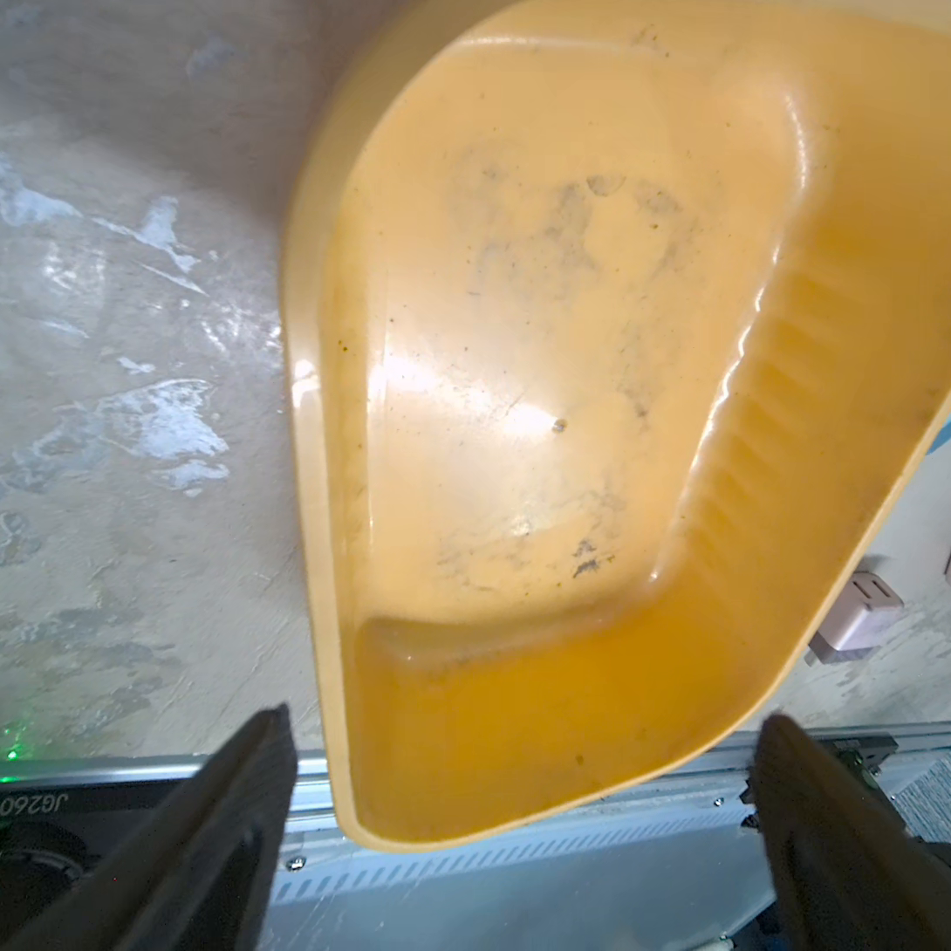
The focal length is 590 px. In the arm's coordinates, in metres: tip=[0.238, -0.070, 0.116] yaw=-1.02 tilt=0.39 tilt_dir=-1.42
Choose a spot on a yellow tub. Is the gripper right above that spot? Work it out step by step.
Yellow tub: pixel (681, 189)
Going straight down, the gripper lands at: (416, 400)
Error right in the image ~ 0.080 m
Error up in the image ~ 0.050 m
Image right, in the arm's axes = (cos(yaw), sin(yaw)) = (cos(-1.02), sin(-1.02)) = (0.523, -0.852)
Image up, in the arm's axes = (-sin(yaw), cos(yaw)) = (0.852, 0.523)
Move = error right * image right + error up * image up = 0.080 * (0.523, -0.852) + 0.050 * (0.852, 0.523) = (0.084, -0.042) m
Target = tip + move = (0.238, -0.070) + (0.084, -0.042) = (0.322, -0.112) m
Length of the move = sqrt(0.084**2 + (-0.042)**2) = 0.094 m
Lined up (within 0.02 m)? 0.094 >= 0.02, so no
